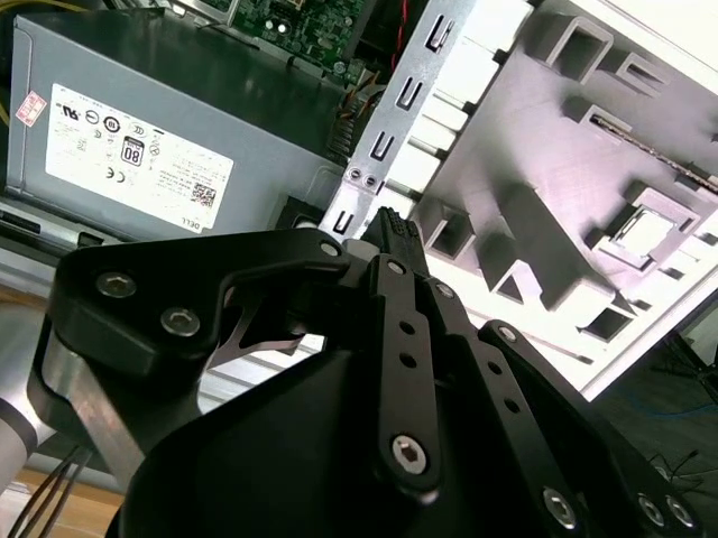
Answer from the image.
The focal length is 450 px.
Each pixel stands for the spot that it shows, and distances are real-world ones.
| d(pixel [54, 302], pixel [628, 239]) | 0.400 m |
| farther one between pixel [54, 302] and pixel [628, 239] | Pixel [628, 239] |
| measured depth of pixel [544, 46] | 0.284 m |
